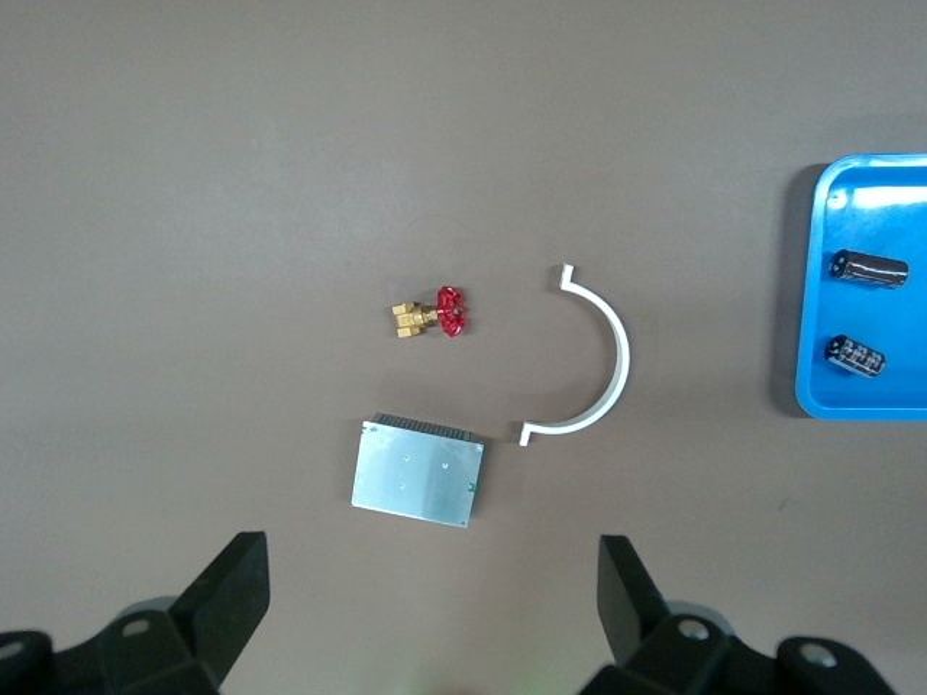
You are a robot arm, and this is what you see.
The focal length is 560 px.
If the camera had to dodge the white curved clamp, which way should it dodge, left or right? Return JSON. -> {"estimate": "left"}
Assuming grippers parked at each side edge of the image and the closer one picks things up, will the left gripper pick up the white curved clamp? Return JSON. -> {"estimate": "no"}
